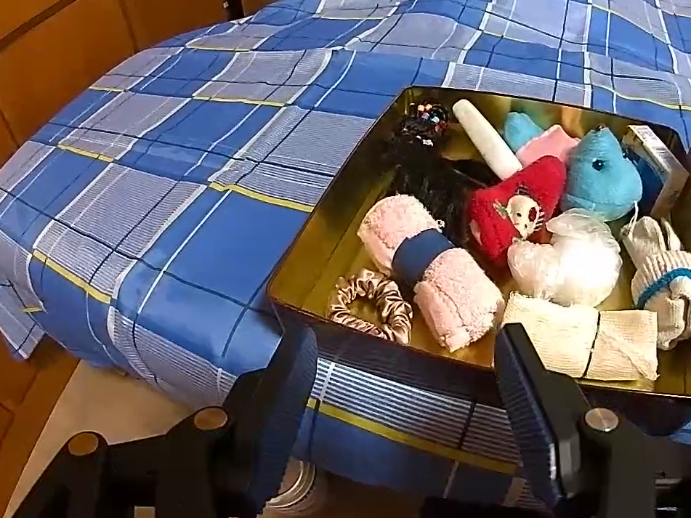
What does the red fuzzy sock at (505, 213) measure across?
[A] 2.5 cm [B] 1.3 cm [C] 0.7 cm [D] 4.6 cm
[D]
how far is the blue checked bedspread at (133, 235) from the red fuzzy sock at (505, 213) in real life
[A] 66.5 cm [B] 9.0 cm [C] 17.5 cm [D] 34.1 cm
[D]
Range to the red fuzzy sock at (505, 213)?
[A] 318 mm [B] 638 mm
[A]
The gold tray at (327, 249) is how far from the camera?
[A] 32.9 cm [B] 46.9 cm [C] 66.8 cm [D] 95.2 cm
[A]
